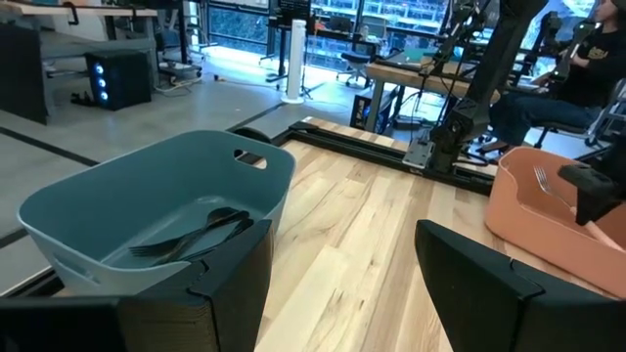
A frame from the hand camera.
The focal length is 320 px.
Need depth of the tines at pixel column 541, row 180 from the camera.
0.59 m
Assess if the point at column 308, row 15 is at a larger distance from the camera than the point at column 526, row 113. Return a boolean.
true
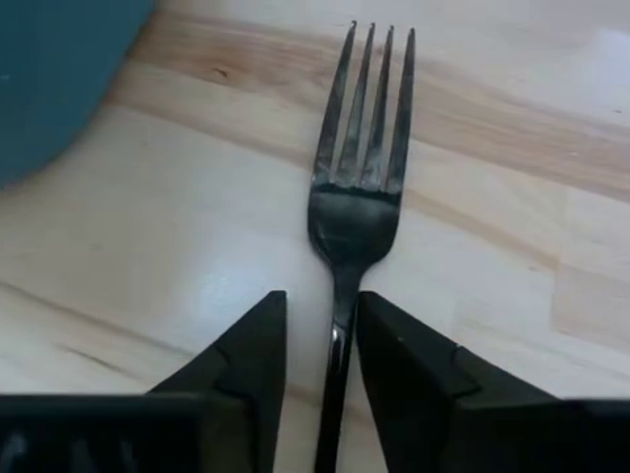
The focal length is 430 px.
Need depth of the black fork at pixel column 355, row 224 from the camera.
0.10 m
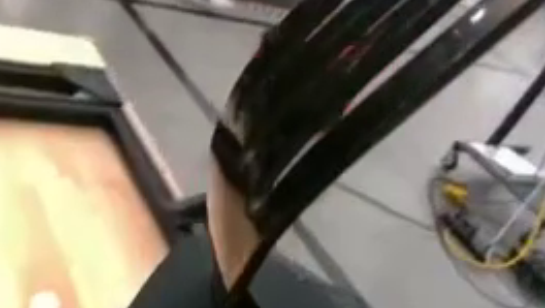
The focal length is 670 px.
Need depth of the point at column 133, row 236 from the camera.
0.53 m
